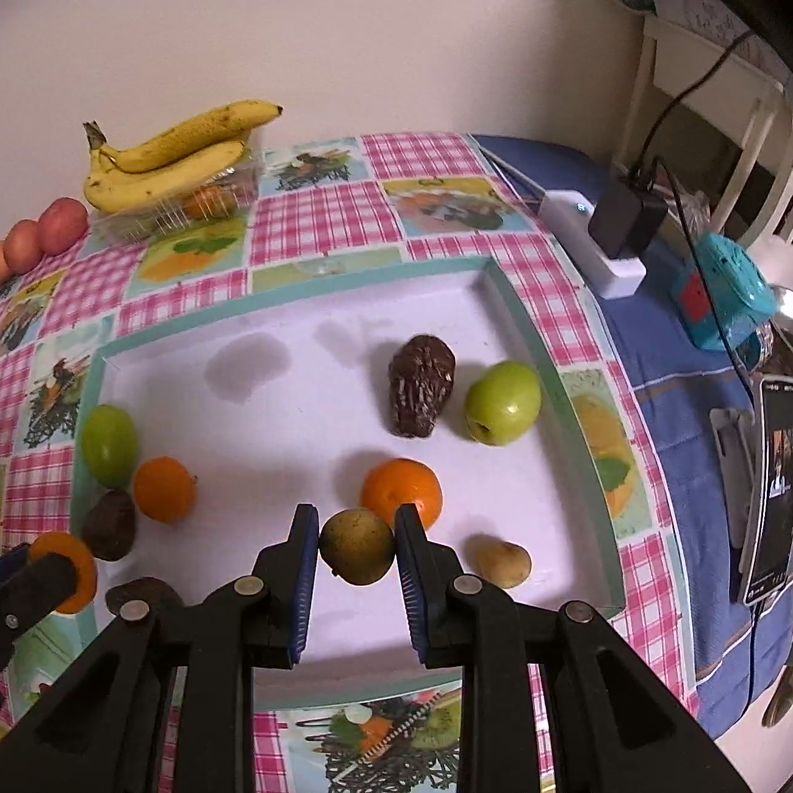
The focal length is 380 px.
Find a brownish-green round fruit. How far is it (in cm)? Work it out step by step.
Location: (357, 546)
Edges: (326, 521), (388, 571)
Span in the image = sqrt((388 - 326)**2 + (571 - 521)**2) = 80 px
Physical span ~ 2.5 cm
Depth = focal length * physical span / span in the image = 380 * 2.5 / 80 = 11.9 cm
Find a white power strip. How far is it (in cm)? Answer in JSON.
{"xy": [592, 244], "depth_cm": 23.2}
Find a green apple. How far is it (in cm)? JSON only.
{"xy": [108, 443], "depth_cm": 18.7}
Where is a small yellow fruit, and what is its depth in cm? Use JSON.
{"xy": [504, 563], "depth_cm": 15.6}
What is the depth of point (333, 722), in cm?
14.5
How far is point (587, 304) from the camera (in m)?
0.231
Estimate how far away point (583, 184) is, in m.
0.316
